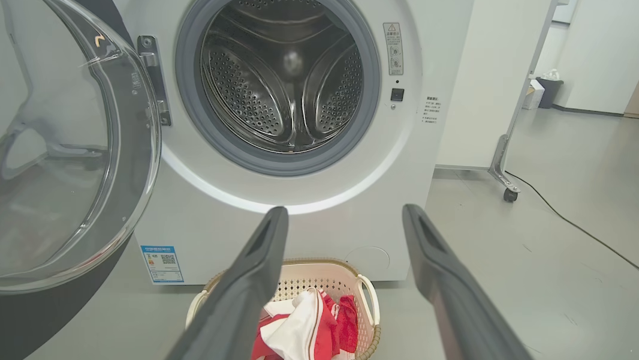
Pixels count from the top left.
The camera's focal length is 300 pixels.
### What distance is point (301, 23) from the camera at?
65.1 cm.

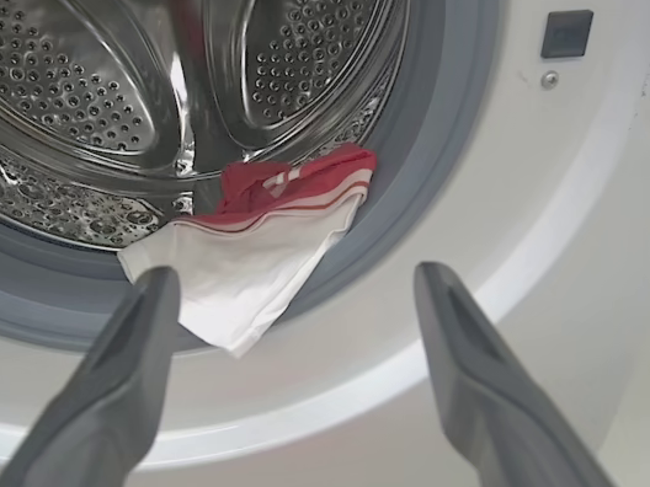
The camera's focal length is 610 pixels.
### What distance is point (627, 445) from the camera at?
62.4 cm.

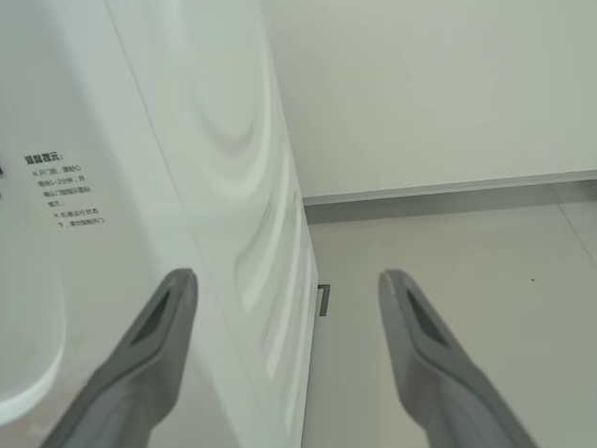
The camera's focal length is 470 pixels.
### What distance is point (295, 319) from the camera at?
58.2 cm.

